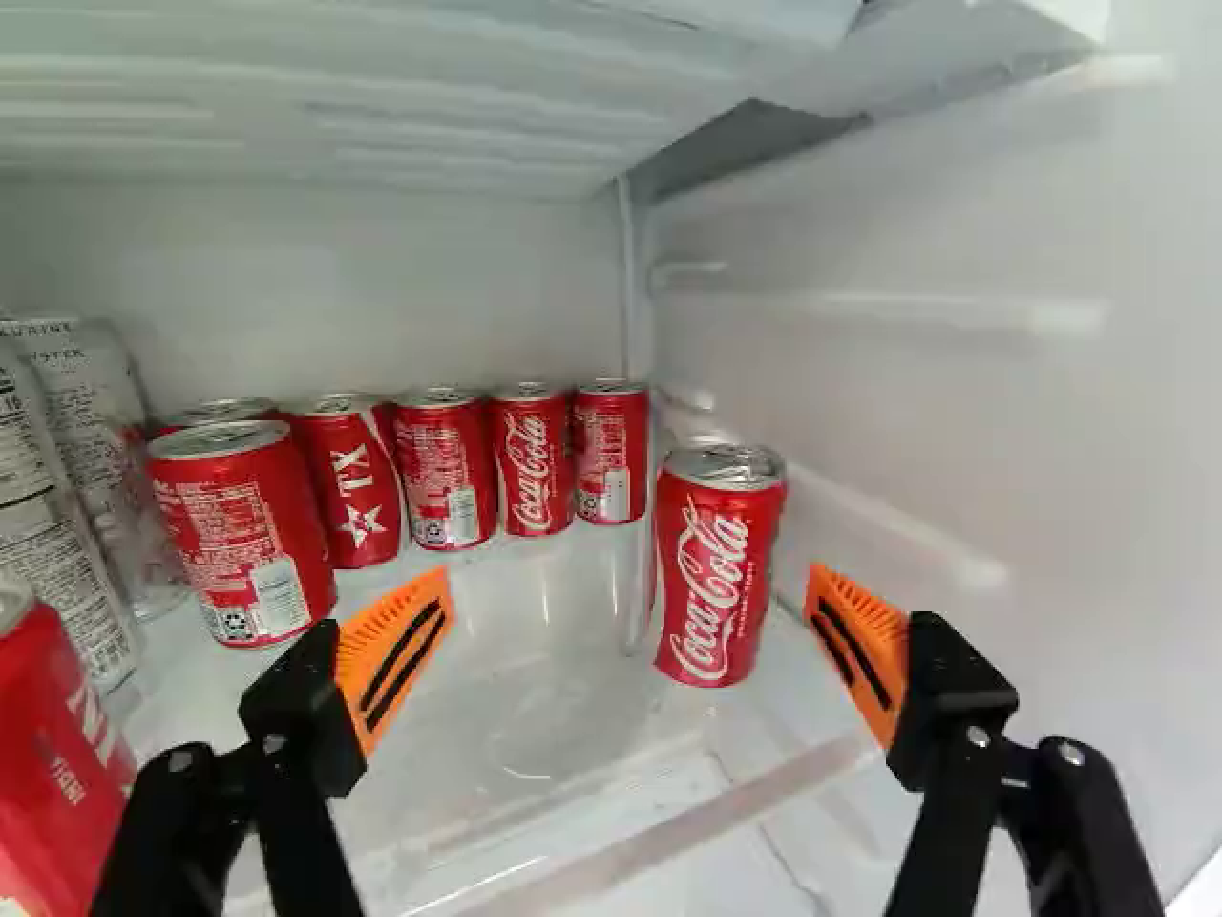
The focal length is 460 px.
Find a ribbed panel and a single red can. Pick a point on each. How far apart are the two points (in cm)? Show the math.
Ribbed panel: pixel (384, 86), depth ~ 13.7 cm
Single red can: pixel (720, 562), depth ~ 17.6 cm
Gap across the image ~ 18.8 cm
Depth gap = 17.6 - 13.7 = 3.9 cm
Distance = sqrt(gap across the image**2 + depth gap**2) = sqrt(18.8**2 + 3.9**2) = 19.2 cm
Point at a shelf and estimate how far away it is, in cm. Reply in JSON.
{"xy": [556, 669], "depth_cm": 40.3}
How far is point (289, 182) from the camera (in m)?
0.249
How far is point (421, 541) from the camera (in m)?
0.313
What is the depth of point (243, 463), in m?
0.199
